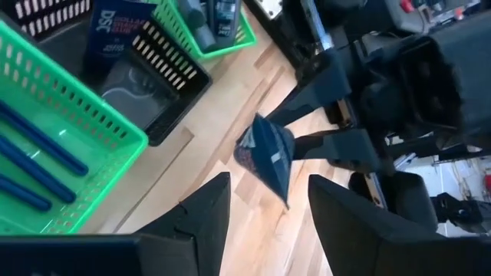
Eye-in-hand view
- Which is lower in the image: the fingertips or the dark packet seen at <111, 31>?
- In the image, the fingertips appear lower than the dark packet seen at <111, 31>.
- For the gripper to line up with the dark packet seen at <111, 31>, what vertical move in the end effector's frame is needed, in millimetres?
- The dark packet seen at <111, 31> is 71 mm up.
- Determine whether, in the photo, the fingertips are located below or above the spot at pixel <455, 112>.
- In the photo, the fingertips are below the spot at pixel <455, 112>.
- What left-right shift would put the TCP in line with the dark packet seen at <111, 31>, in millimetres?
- Looks like 125 mm left.
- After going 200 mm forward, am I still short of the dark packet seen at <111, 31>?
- no
